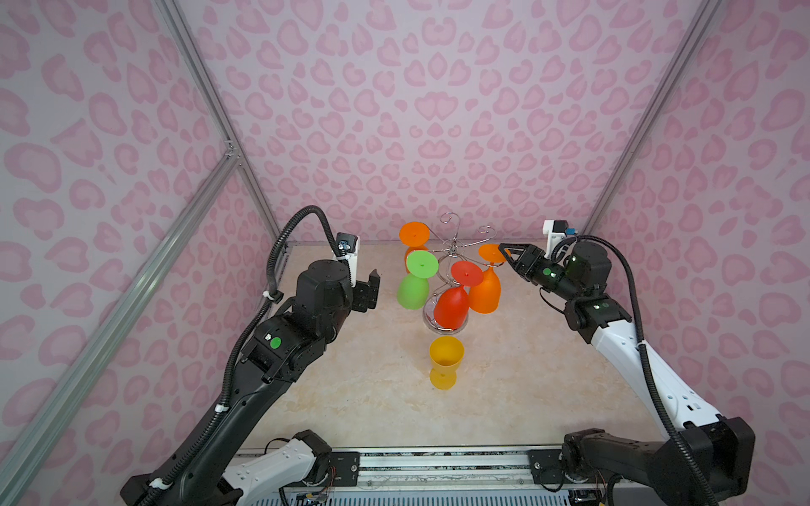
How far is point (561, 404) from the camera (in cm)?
84.8
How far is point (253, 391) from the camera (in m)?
0.398
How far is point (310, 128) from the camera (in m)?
0.923
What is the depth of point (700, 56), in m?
0.747
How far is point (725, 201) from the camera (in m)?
0.709
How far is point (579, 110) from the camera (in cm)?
89.2
